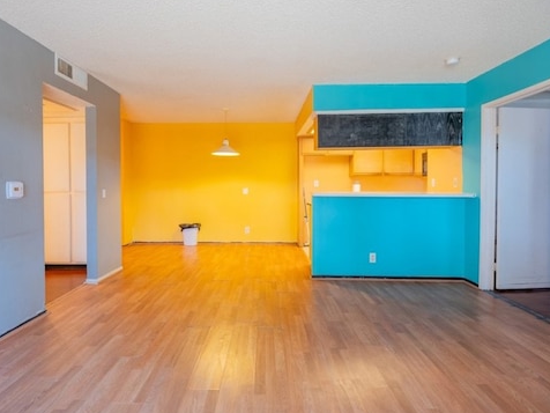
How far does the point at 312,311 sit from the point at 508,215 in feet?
8.28

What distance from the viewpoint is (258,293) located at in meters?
3.77

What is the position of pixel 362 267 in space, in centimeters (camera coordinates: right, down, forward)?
(111, 78, 444)

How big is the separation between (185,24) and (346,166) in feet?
16.1

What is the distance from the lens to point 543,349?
2582 millimetres

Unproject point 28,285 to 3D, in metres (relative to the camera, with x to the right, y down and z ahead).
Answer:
(-2.15, 0.68, 2.85)

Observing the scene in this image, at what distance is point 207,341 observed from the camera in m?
2.57

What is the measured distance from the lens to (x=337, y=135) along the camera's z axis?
173 inches

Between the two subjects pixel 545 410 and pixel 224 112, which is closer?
pixel 545 410

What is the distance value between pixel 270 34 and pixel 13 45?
2101 mm

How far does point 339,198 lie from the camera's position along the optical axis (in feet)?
14.4

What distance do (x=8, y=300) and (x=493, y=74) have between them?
5.12 m

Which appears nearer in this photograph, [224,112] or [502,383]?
[502,383]

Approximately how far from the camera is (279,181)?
698 centimetres

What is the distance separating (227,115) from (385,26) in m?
3.86

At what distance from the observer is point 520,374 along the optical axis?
2.24m

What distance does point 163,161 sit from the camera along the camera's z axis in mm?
6931

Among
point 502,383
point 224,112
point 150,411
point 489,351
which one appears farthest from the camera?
point 224,112

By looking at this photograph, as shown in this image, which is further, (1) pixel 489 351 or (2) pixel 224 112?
(2) pixel 224 112

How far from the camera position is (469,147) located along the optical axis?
4.21 m

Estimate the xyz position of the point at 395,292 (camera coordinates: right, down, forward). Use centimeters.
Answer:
(135, 96, 392)

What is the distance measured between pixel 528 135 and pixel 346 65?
2.19m

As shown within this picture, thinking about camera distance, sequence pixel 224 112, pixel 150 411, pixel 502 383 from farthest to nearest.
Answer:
pixel 224 112 → pixel 502 383 → pixel 150 411
